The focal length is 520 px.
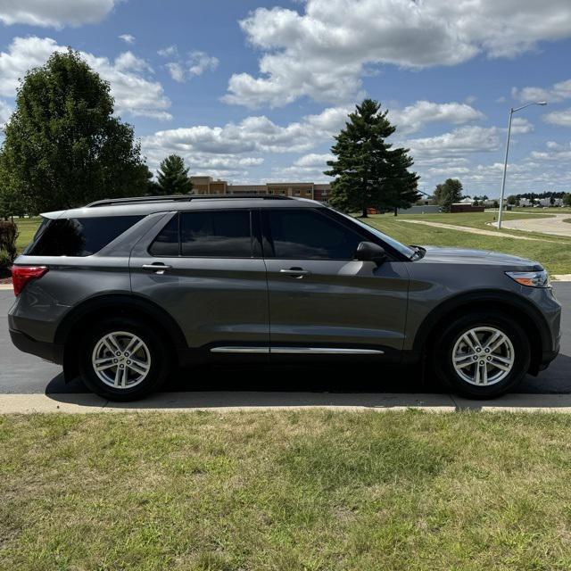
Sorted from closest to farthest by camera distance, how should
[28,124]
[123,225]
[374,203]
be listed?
1. [123,225]
2. [28,124]
3. [374,203]

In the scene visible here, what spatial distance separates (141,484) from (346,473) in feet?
3.87

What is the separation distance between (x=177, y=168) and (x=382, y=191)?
25.0 metres

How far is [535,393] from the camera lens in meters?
4.72

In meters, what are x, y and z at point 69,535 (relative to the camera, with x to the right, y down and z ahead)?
(-1.04, 1.20, 2.50)

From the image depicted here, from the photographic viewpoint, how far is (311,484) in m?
2.93

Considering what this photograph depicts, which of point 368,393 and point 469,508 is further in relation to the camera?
point 368,393

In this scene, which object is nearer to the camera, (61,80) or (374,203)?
(61,80)

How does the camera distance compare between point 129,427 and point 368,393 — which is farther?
point 368,393

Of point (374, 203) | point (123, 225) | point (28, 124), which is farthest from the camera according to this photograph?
point (374, 203)

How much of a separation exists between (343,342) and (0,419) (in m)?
2.76

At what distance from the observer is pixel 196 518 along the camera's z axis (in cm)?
263

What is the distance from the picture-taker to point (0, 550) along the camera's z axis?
2.41m

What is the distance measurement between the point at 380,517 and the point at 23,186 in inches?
807

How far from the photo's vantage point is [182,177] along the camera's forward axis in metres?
63.8

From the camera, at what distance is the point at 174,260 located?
4.50 meters

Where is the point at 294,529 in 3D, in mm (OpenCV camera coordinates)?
(45, 1178, 2521)

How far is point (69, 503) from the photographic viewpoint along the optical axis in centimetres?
279

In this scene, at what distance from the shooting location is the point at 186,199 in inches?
187

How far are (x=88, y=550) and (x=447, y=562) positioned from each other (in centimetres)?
161

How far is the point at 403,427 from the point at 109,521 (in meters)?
2.06

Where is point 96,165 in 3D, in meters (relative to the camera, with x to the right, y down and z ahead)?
(-7.07, -4.50, 19.58)

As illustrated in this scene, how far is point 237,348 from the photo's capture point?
4.45m
